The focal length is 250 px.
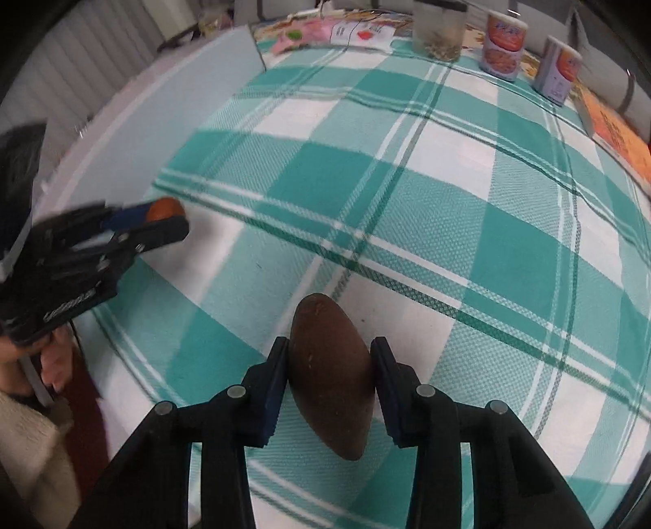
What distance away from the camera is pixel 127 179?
20.8 cm

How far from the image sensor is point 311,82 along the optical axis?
252 mm

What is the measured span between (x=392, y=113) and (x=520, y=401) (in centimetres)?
27.2

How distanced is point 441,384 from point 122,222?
0.235 m

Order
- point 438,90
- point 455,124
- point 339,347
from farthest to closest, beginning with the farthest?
point 438,90 > point 455,124 > point 339,347

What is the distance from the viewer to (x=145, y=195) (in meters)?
0.239

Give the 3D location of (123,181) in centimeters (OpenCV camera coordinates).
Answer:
(-24.3, -11.6, 20.5)

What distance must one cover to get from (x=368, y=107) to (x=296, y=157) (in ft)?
0.329

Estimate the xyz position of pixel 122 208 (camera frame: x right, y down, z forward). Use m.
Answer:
(-0.146, -0.050, 0.126)

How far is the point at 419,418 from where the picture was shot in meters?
0.065

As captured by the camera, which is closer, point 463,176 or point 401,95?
point 463,176

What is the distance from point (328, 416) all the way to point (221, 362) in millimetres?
98

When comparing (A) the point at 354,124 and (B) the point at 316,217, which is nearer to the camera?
(B) the point at 316,217

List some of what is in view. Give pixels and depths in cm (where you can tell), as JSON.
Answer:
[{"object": "teal-and-white checked tablecloth", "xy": [427, 195], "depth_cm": 17.1}, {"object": "pale flat board", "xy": [171, 106], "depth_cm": 20.6}, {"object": "clear plastic jar", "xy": [438, 30]}]

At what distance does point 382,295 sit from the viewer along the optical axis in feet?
0.505

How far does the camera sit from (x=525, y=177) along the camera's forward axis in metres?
0.162

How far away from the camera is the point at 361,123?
208 mm

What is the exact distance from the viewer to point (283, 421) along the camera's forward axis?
137mm
